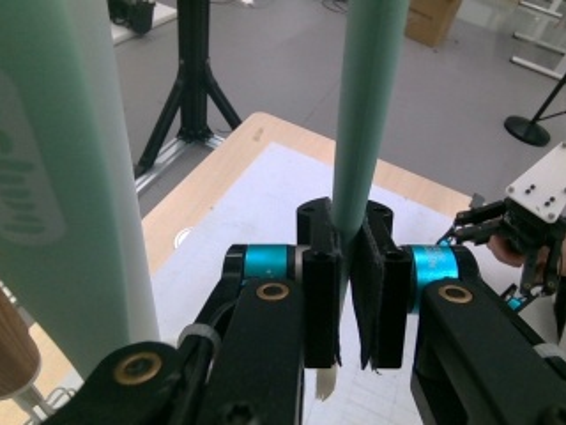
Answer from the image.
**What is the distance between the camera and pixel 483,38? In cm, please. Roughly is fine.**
324cm

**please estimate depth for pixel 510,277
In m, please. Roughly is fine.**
0.56m

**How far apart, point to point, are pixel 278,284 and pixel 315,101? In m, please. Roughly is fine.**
2.07m

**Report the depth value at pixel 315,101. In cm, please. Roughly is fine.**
205cm

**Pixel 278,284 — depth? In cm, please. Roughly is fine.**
7cm

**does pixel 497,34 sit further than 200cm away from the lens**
yep

